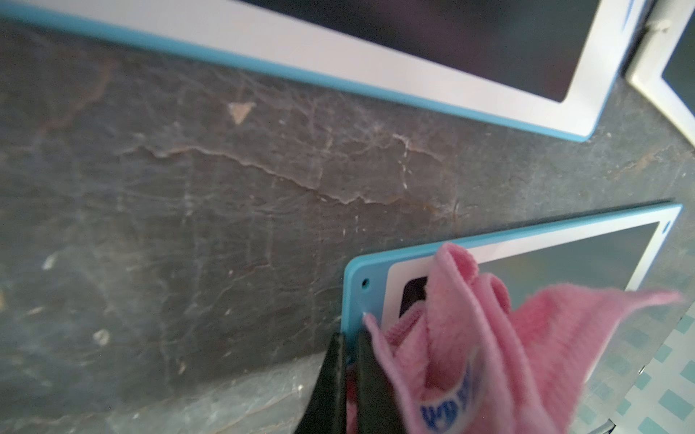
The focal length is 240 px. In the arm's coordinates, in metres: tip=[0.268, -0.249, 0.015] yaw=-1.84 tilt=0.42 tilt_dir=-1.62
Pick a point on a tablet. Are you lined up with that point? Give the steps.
Tablet: pixel (517, 64)
Where the gripper would land: (345, 339)
Offset right in the picture ≈ 0.064 m
Offset up in the picture ≈ 0.095 m
Picture right, in the arm's axes = (cos(yaw), sin(yaw)) = (cos(-1.84), sin(-1.84)) = (-0.266, -0.964)
Picture up, in the arm's axes = (-sin(yaw), cos(yaw)) = (0.964, -0.266)
Move = offset right × picture right + offset up × picture up = 0.064 × (-0.266, -0.964) + 0.095 × (0.964, -0.266) = (0.075, -0.087) m
New position = tip + move = (0.268, -0.249) + (0.075, -0.087) = (0.343, -0.336) m
Length of the move = √(0.075² + (-0.087)²) = 0.115 m
Lined up (within 0.02 m)? 0.115 ≥ 0.02, so no
